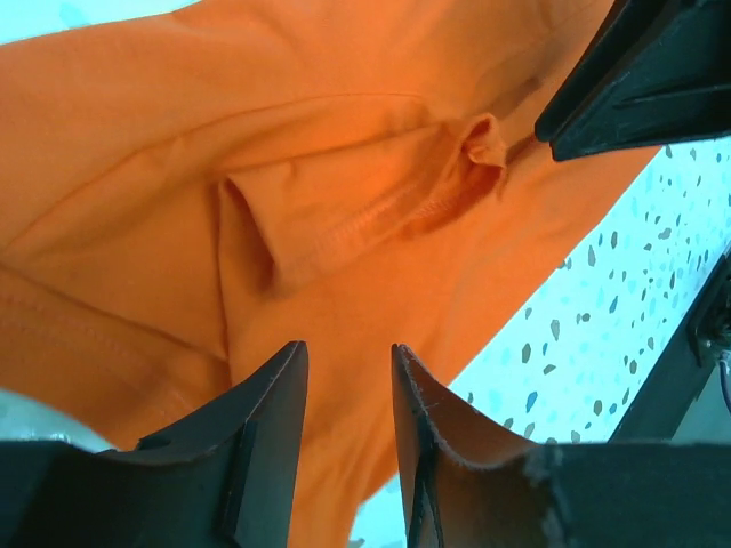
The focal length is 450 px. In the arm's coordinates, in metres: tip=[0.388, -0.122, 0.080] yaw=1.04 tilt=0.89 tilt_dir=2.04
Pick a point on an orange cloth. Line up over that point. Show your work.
Orange cloth: pixel (240, 177)
Where the gripper would land: (279, 318)
Gap right in the picture ≈ -0.017 m
Gap up in the picture ≈ 0.058 m
Picture right, in the arm's axes = (cos(yaw), sin(yaw)) = (cos(1.04), sin(1.04)) = (0.506, 0.862)
Picture up, in the arm's axes = (-sin(yaw), cos(yaw)) = (-0.862, 0.506)
Move = gap right × picture right + gap up × picture up = -0.017 × (0.506, 0.862) + 0.058 × (-0.862, 0.506) = (-0.059, 0.015) m
Target = tip + move = (0.388, -0.122) + (-0.059, 0.015) = (0.329, -0.107) m
Length of the move = √((-0.059)² + 0.015²) = 0.061 m
Lined up before the move (within 0.02 m)? 0.061 ≥ 0.02, so no
